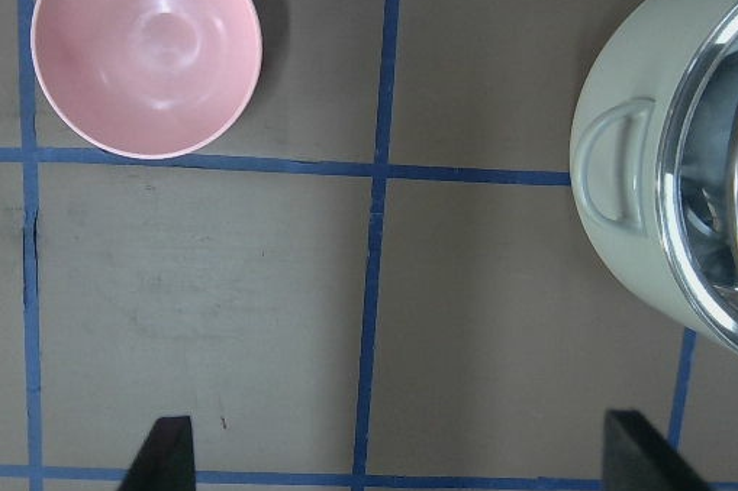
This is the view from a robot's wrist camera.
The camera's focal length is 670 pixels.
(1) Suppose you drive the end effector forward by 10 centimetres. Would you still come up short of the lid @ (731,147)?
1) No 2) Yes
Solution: 2
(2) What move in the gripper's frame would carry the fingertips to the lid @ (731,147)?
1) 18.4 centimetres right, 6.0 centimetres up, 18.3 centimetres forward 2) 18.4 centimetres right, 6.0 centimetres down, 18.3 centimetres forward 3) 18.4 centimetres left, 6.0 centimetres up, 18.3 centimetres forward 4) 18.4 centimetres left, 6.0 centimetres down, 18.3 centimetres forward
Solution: 1
